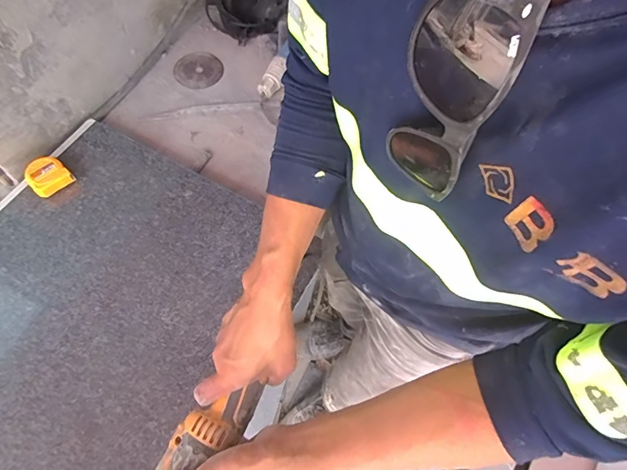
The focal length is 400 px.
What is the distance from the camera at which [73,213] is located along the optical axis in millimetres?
619

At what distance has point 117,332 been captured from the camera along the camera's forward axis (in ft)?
1.774

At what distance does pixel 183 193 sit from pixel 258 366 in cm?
35.5

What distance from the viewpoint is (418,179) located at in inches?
10.20

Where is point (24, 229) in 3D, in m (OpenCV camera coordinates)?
(-0.459, -0.009, 0.601)

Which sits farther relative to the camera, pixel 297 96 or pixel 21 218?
pixel 21 218

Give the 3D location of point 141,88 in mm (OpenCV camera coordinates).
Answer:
(-352, -298, 789)

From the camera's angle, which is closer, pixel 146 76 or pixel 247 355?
pixel 247 355

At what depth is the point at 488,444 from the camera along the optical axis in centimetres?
31.5

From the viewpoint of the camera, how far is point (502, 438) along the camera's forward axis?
31.4 centimetres

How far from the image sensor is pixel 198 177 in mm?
670

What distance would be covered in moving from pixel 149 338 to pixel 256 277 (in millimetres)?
238

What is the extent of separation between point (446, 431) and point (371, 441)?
64 millimetres

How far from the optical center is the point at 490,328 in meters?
0.425

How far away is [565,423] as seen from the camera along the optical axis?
28.8 centimetres

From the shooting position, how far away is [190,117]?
2.514 feet

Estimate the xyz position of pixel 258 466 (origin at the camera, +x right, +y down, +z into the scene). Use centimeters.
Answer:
(-5.1, 21.0, 36.0)

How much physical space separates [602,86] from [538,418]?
0.248 m

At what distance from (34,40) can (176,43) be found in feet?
1.101

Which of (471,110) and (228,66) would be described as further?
(228,66)

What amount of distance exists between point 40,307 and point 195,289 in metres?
0.223

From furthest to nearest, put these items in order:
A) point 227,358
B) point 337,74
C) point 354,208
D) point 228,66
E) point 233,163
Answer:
point 228,66
point 233,163
point 227,358
point 354,208
point 337,74

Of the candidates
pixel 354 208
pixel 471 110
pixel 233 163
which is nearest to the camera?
pixel 471 110
